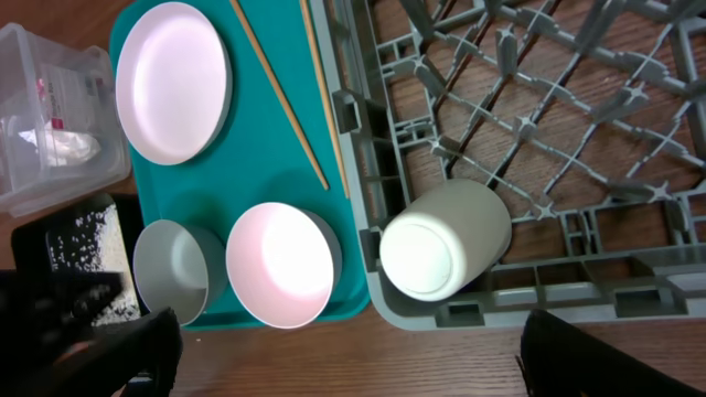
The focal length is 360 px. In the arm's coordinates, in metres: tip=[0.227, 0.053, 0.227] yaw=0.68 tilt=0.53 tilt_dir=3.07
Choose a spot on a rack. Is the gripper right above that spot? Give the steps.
Rack: pixel (552, 297)
Spot straight below the gripper: (433, 243)
Gap right in the image ≈ 0.066 m
Gap up in the image ≈ -0.035 m
Image right, in the arm's axes = (cos(yaw), sin(yaw)) = (cos(0.68), sin(0.68)) = (0.778, 0.629)
Image up, in the arm's axes = (-sin(yaw), cos(yaw)) = (-0.629, 0.778)
Move = gap right * image right + gap up * image up = 0.066 * (0.778, 0.629) + (-0.035) * (-0.629, 0.778) = (0.073, 0.014) m
Target = tip + move = (0.227, 0.053) + (0.073, 0.014) = (0.300, 0.067) m
Distance to move = sqrt(0.073^2 + 0.014^2) = 0.074 m
Lined up (within 0.02 m)? 0.074 >= 0.02, so no
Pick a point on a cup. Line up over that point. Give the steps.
Cup: pixel (448, 238)
Spot straight below the gripper: (433, 243)
Gap right in the image ≈ 0.008 m
Gap up in the image ≈ 0.004 m
Image right, in the arm's axes = (cos(yaw), sin(yaw)) = (cos(0.68), sin(0.68)) = (0.778, 0.629)
Image up, in the arm's axes = (-sin(yaw), cos(yaw)) = (-0.629, 0.778)
Move = gap right * image right + gap up * image up = 0.008 * (0.778, 0.629) + 0.004 * (-0.629, 0.778) = (0.004, 0.008) m
Target = tip + move = (0.227, 0.053) + (0.004, 0.008) = (0.231, 0.061) m
Distance to move = sqrt(0.004^2 + 0.008^2) = 0.009 m
Lined up to begin with (within 0.02 m)? 0.009 < 0.02, so yes
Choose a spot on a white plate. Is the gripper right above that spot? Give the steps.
White plate: pixel (172, 82)
Spot straight below the gripper: (433, 243)
Gap right in the image ≈ -0.339 m
Gap up in the image ≈ 0.147 m
Image right, in the arm's axes = (cos(yaw), sin(yaw)) = (cos(0.68), sin(0.68)) = (0.778, 0.629)
Image up, in the arm's axes = (-sin(yaw), cos(yaw)) = (-0.629, 0.778)
Move = gap right * image right + gap up * image up = -0.339 * (0.778, 0.629) + 0.147 * (-0.629, 0.778) = (-0.356, -0.099) m
Target = tip + move = (0.227, 0.053) + (-0.356, -0.099) = (-0.129, -0.046) m
Distance to move = sqrt((-0.356)^2 + (-0.099)^2) = 0.370 m
Lined up (within 0.02 m)? 0.370 >= 0.02, so no
